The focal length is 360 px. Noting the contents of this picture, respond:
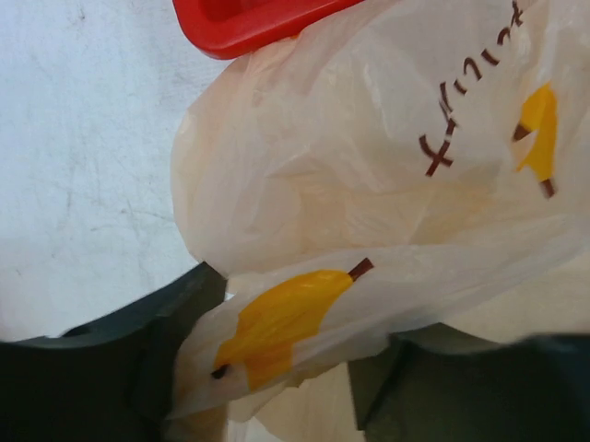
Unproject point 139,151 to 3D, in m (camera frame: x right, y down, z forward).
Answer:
(-0.115, -0.055, 0.269)

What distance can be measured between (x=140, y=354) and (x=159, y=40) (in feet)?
0.83

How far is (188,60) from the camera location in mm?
256

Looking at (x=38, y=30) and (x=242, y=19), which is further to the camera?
(x=38, y=30)

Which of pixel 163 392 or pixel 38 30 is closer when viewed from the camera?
pixel 163 392

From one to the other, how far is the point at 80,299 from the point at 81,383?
0.920 feet

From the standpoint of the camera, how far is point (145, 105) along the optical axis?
26.5cm

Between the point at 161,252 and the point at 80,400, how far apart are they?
0.23 metres

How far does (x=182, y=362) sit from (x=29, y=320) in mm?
292

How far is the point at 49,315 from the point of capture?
0.980ft

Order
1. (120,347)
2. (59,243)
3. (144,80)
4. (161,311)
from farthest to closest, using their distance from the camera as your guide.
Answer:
(59,243) > (144,80) > (161,311) > (120,347)

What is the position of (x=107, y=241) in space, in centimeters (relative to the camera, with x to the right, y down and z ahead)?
(-14.5, 1.3, 28.2)

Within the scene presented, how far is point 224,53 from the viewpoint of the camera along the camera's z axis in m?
0.18

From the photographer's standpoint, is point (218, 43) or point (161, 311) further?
point (218, 43)

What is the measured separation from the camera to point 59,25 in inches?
10.63

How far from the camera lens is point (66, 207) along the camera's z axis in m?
0.28

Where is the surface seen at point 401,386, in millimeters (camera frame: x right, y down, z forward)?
(22, 33, 73)

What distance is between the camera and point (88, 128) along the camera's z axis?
0.901ft

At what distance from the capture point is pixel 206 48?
175mm

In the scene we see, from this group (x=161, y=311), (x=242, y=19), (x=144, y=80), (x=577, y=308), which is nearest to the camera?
(x=161, y=311)

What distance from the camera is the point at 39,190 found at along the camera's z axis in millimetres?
288

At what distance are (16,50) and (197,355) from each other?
31.7cm

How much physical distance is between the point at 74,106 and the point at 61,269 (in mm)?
130
